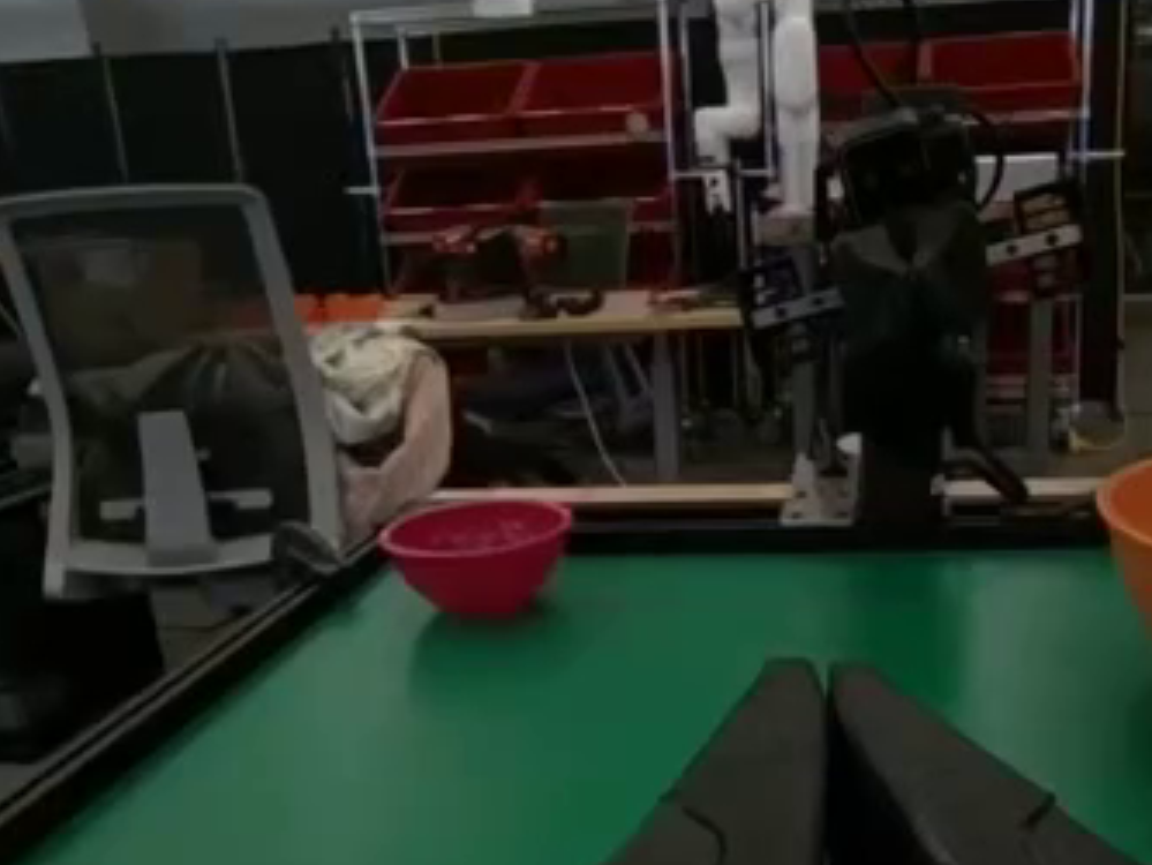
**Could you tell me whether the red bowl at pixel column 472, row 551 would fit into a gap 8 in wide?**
Yes

